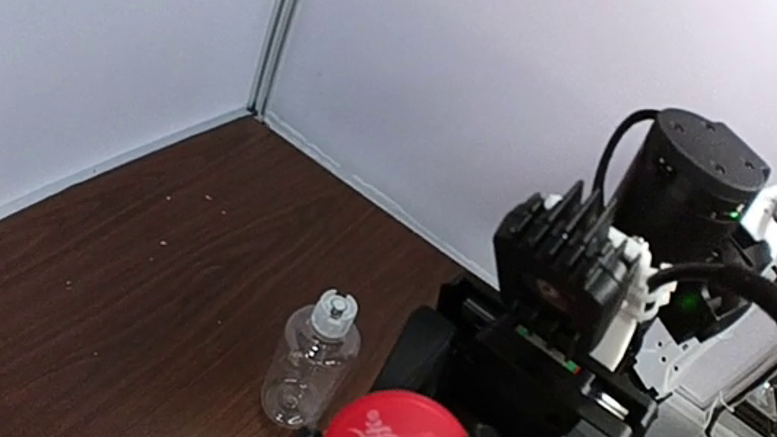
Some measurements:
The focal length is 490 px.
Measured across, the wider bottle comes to 6.1cm.
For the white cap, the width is 3.3cm.
